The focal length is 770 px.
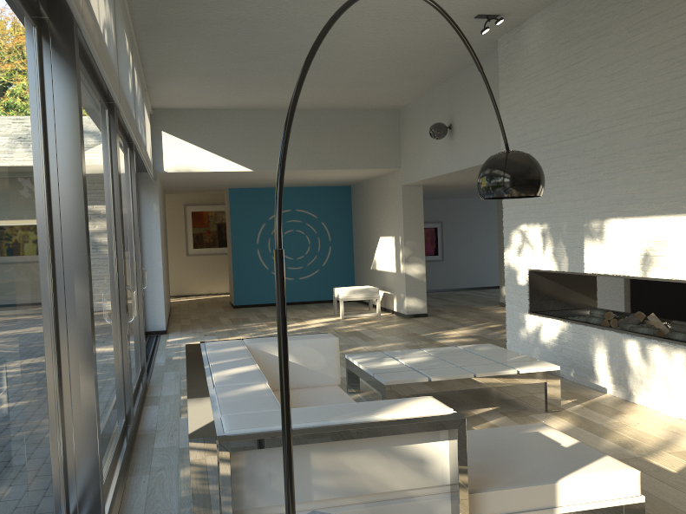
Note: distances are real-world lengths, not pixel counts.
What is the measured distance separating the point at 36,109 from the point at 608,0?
4.09 m

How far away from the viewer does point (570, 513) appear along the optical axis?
2586mm

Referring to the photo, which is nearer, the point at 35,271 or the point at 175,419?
the point at 35,271

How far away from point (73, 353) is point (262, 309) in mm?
10673

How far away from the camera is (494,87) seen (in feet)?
25.5

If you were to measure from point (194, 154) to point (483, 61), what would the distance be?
14.4ft

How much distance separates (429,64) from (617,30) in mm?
3193

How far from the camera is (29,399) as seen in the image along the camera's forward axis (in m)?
2.47

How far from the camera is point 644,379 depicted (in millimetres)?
5118

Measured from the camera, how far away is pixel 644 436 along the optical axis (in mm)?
4394

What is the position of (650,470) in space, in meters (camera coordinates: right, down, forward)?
(1.55, 1.07, 3.78)

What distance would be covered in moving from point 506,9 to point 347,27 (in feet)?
4.51

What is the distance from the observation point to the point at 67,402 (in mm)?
3028

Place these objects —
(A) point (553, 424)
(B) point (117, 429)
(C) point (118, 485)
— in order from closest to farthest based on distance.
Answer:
(C) point (118, 485) < (B) point (117, 429) < (A) point (553, 424)

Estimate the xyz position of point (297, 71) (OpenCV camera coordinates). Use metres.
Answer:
(-0.49, -2.02, 8.45)

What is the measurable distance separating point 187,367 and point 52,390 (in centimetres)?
84

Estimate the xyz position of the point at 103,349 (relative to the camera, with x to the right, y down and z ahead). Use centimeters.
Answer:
(-118, 46, 384)

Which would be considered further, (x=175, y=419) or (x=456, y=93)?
(x=456, y=93)

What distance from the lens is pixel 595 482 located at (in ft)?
8.57

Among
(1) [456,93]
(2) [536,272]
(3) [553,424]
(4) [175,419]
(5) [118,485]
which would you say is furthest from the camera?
(1) [456,93]

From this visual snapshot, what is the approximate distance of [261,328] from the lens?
10.7m

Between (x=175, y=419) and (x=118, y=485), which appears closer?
(x=118, y=485)

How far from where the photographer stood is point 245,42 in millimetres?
7141
